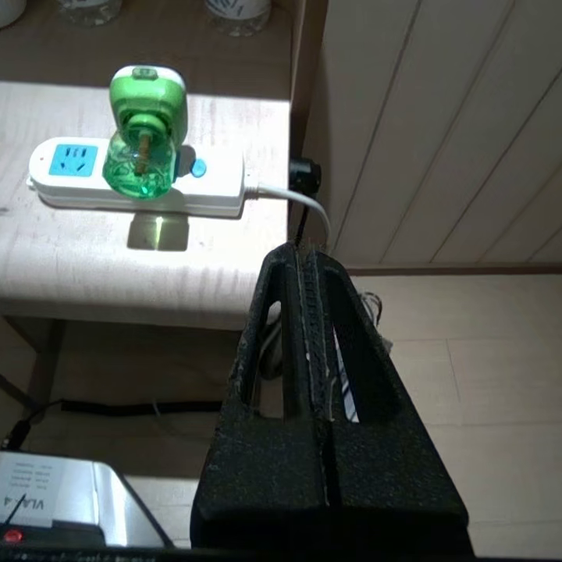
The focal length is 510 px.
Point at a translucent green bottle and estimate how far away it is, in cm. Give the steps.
Location: (147, 87)
Edge pixels: (140, 198), (151, 66)
Size in the image = √((151 - 140)² + (198 - 66)²) = 132 px
Physical size ≈ 8.4 cm
Distance = focal length · physical size / size in the image = 510 · 8.4 / 132 = 32.5 cm
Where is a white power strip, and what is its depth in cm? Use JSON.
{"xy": [66, 180], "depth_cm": 38.1}
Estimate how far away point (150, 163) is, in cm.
32.7
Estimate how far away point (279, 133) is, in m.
0.435
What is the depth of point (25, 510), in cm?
81.2
